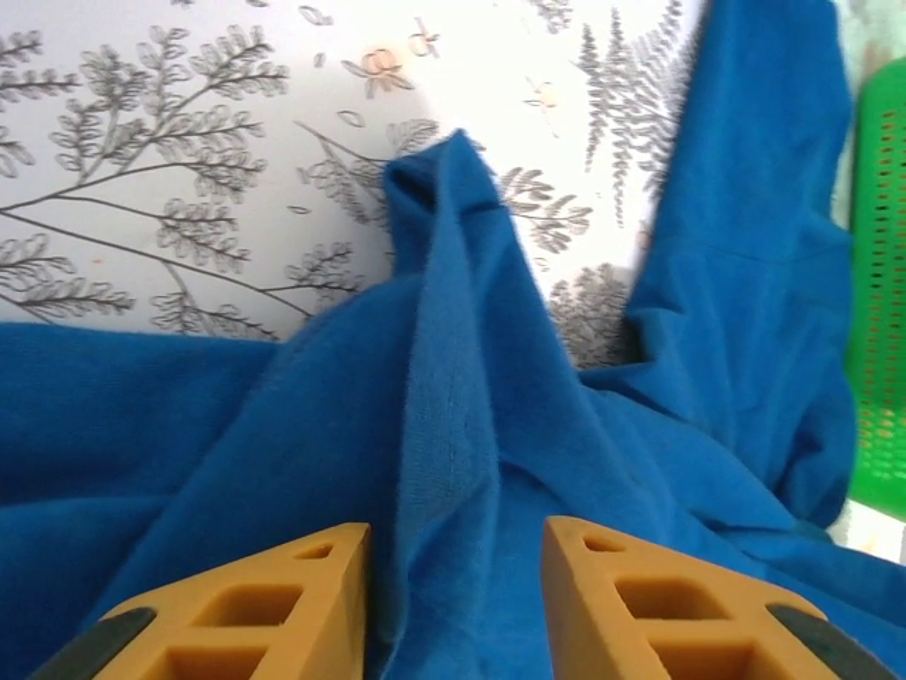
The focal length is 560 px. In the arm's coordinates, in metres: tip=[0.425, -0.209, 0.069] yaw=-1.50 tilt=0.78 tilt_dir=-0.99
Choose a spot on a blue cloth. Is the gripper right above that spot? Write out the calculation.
Blue cloth: pixel (429, 414)
Going straight down, the gripper lands at: (446, 541)
Gap right in the image ~ -0.001 m
Gap up in the image ~ 0.022 m
Image right, in the arm's axes = (cos(yaw), sin(yaw)) = (cos(-1.50), sin(-1.50)) = (0.071, -0.997)
Image up, in the arm's axes = (-sin(yaw), cos(yaw)) = (0.997, 0.071)
Move = gap right * image right + gap up * image up = -0.001 * (0.071, -0.997) + 0.022 * (0.997, 0.071) = (0.022, 0.003) m
New position = tip + move = (0.425, -0.209) + (0.022, 0.003) = (0.447, -0.206) m
Distance to move = sqrt(0.022**2 + 0.003**2) = 0.022 m
Lined up (within 0.02 m)? 0.022 >= 0.02, so no
